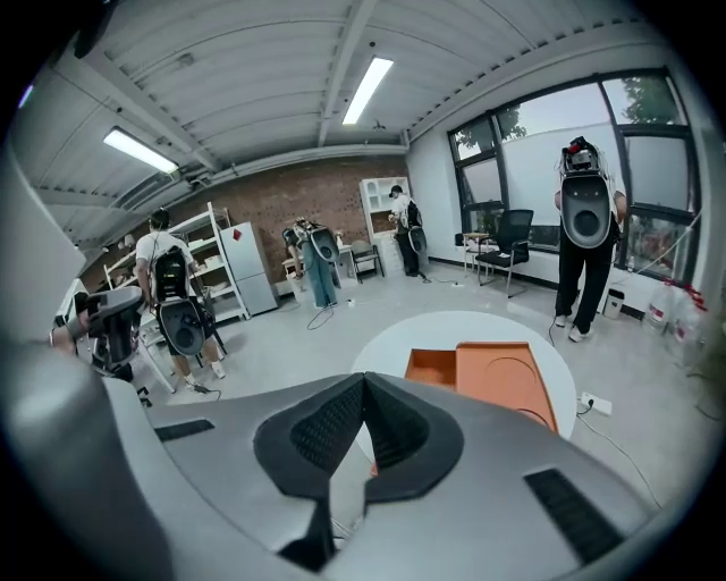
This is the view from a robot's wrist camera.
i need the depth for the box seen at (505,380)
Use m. It's 0.209 metres away.
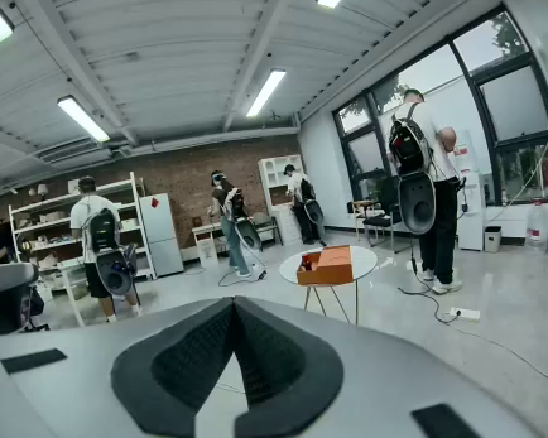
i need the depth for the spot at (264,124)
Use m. It's 4.254 metres away.
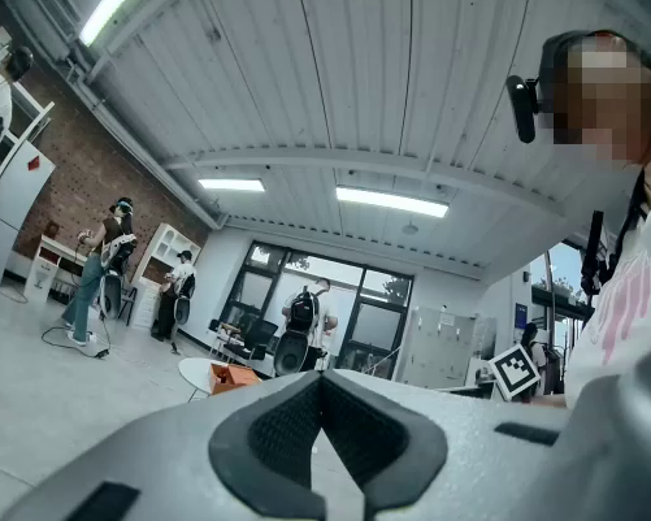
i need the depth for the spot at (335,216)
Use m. It's 3.373 metres away.
